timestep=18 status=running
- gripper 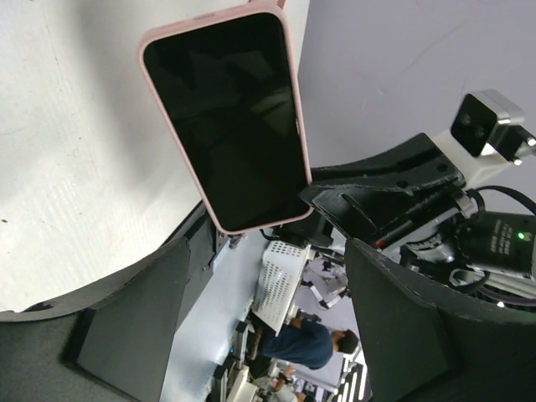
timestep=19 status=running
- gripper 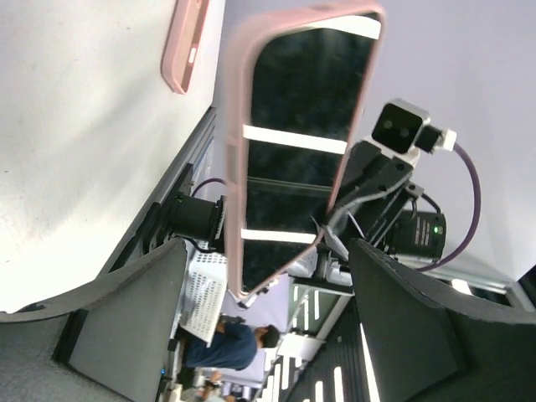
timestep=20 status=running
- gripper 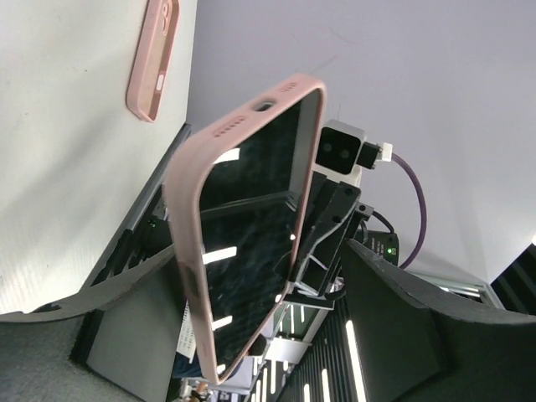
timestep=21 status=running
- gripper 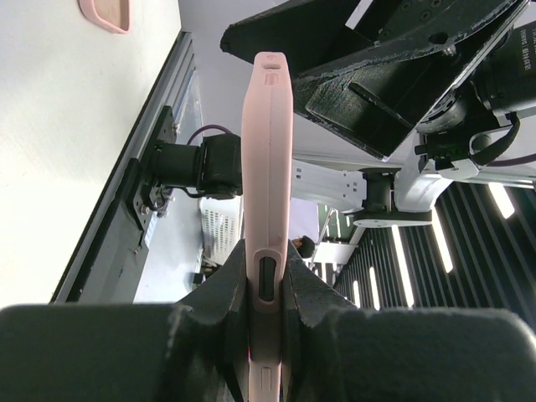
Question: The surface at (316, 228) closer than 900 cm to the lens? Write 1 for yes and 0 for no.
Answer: 1

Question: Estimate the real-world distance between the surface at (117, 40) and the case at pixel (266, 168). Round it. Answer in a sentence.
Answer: As the crow flies, the surface at (117, 40) to the case at pixel (266, 168) is 35 cm.

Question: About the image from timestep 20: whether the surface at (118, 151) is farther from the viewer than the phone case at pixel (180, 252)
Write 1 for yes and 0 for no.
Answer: 1

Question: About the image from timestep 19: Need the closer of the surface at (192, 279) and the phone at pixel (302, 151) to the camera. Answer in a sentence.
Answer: Between the surface at (192, 279) and the phone at pixel (302, 151), the one closer to the camera is the phone at pixel (302, 151).

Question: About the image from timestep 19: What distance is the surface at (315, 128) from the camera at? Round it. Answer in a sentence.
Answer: The image puts the surface at (315, 128) at a depth of 15 cm.

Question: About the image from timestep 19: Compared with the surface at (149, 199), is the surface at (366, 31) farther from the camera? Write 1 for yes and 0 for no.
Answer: 0

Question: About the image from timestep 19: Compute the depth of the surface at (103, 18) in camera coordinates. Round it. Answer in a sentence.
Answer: Along the camera's viewing axis, the surface at (103, 18) is 20 cm out.

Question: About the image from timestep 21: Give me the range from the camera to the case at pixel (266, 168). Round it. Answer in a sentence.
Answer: Seen from the camera, the case at pixel (266, 168) lies at a depth of 8 cm.

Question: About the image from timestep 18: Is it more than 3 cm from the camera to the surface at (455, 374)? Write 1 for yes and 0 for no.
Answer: 1

